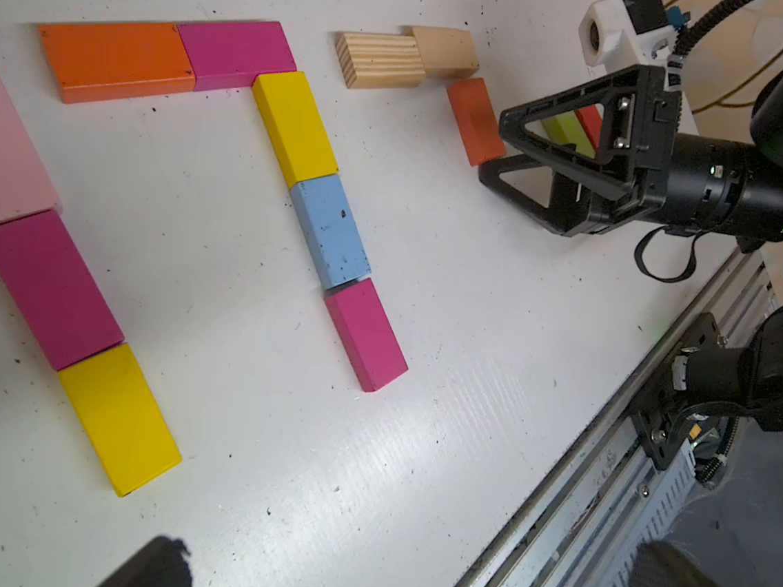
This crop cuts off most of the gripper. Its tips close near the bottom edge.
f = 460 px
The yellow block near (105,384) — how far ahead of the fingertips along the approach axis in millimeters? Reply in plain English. Around 103 millimeters forward.
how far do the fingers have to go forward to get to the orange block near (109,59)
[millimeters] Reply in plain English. 185 millimeters.
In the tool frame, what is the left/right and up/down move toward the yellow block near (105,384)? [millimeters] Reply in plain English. Move 135 millimeters left and 34 millimeters down.
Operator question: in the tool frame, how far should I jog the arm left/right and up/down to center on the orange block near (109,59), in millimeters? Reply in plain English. It's 145 millimeters left and 85 millimeters up.
